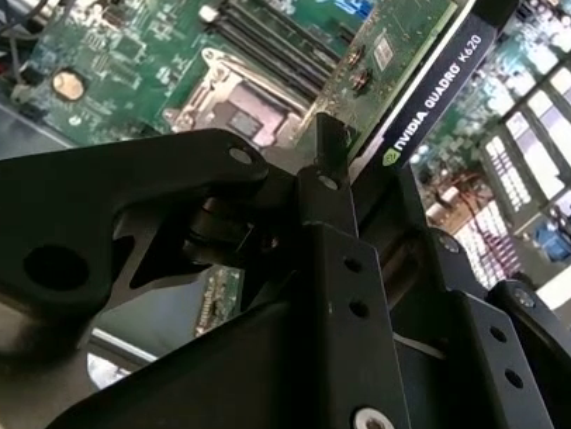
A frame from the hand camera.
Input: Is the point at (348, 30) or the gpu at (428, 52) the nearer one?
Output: The gpu at (428, 52).
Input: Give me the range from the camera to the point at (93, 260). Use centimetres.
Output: Approximately 7.4 cm.
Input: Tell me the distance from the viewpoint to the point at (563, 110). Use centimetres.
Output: Approximately 32.6 cm.
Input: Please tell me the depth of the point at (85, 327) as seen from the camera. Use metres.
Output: Approximately 0.071 m.
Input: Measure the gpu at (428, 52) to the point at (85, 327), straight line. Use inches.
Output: Approximately 3.7 in.
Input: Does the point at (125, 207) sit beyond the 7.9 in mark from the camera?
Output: No.
